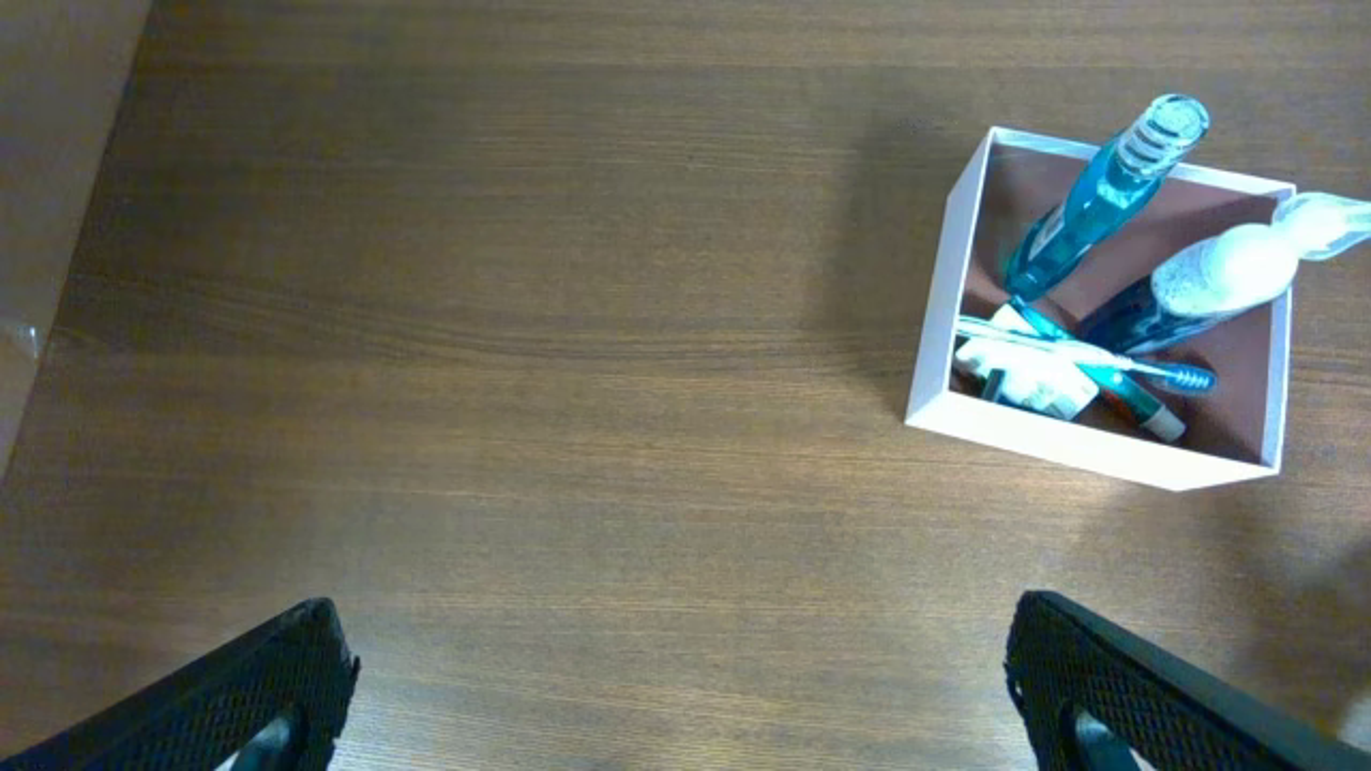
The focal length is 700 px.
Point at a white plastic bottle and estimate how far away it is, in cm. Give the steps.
Location: (1230, 270)
Edge pixels: (1210, 239), (1244, 310)
Size in the image = √((1244 − 1210)² + (310 − 239)²) = 79 px
Real size ≈ 4.7 cm
Depth = focal length × real size ÷ size in the image = 700 × 4.7 ÷ 79 = 41.6 cm
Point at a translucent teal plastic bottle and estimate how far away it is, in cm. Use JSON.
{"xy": [1125, 172], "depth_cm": 39.1}
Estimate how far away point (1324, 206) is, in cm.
35.2
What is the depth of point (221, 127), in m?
0.608
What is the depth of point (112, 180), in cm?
59.9
